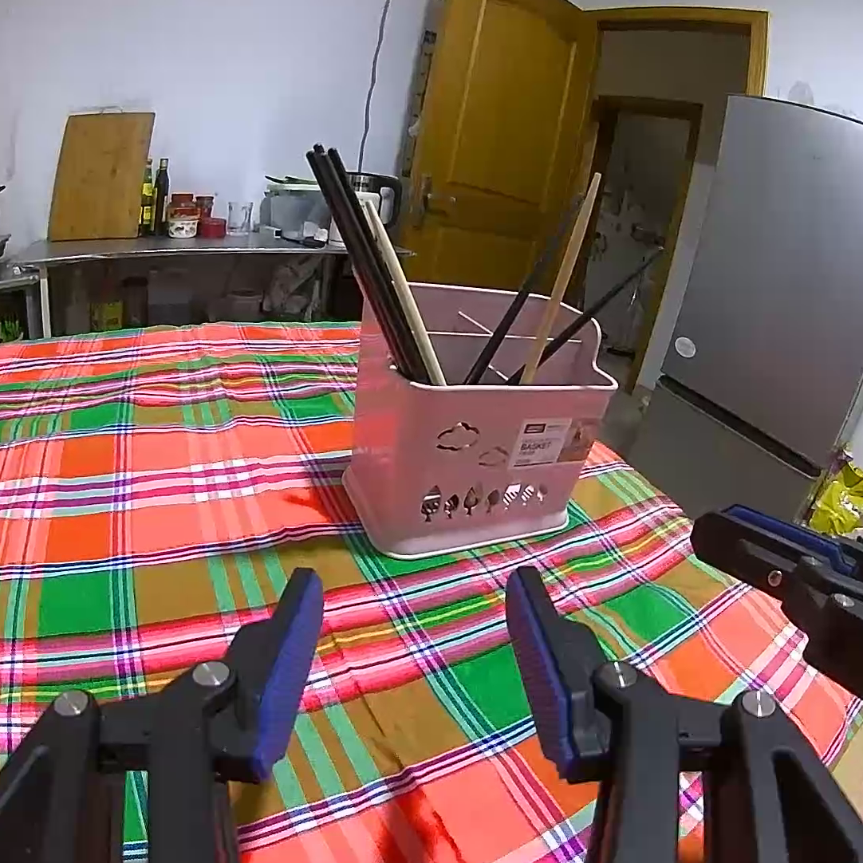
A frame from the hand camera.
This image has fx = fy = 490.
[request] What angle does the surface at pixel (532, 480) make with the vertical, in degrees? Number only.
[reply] 5
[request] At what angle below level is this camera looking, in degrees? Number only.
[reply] 27
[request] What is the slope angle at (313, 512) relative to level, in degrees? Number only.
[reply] 0
